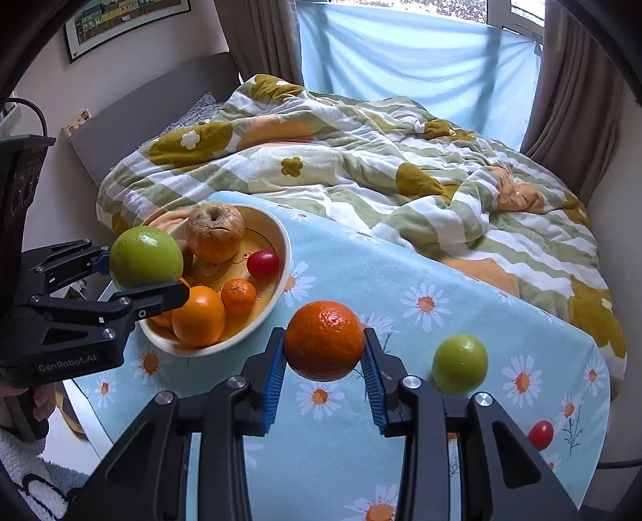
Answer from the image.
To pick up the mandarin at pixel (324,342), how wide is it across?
Close to 3.5cm.

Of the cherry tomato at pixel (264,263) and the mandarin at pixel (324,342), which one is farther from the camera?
The cherry tomato, I'd say.

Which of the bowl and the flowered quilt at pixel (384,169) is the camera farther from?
The farther one is the flowered quilt.

